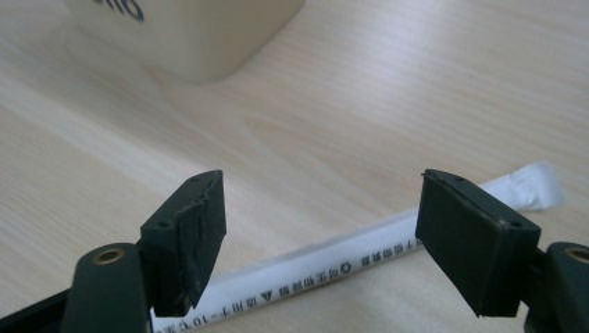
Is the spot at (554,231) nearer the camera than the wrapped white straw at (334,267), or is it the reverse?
wrapped white straw at (334,267)
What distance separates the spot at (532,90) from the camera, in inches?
8
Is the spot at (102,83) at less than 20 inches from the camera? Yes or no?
Yes.
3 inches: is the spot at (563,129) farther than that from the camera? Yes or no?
Yes.
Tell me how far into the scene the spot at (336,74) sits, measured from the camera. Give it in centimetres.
21
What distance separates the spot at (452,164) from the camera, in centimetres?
18
